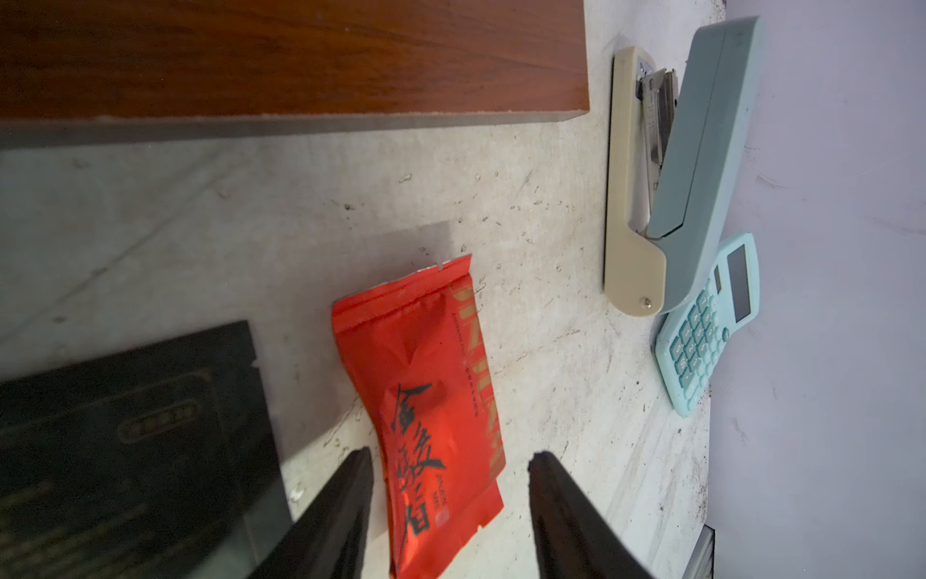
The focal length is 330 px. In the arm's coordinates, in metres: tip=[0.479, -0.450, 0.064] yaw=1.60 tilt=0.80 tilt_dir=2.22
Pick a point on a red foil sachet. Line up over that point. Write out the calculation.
Red foil sachet: pixel (425, 391)
Going straight down, the gripper lands at: (427, 449)
Error right in the picture ~ 0.000 m
Error up in the picture ~ 0.018 m
Picture right, in the arm's axes = (cos(yaw), sin(yaw)) = (cos(1.60), sin(1.60)) = (-0.029, 1.000)
Picture up, in the arm's axes = (-sin(yaw), cos(yaw)) = (-1.000, -0.029)
Move = error right * picture right + error up * picture up = 0.000 * (-0.029, 1.000) + 0.018 * (-1.000, -0.029) = (-0.018, -0.001) m
Goal = tip + move = (0.479, -0.450) + (-0.018, -0.001) = (0.461, -0.451) m
Length of the move = sqrt((-0.018)**2 + (-0.001)**2) = 0.018 m
Already lined up (within 0.02 m)? 0.018 < 0.02, so yes
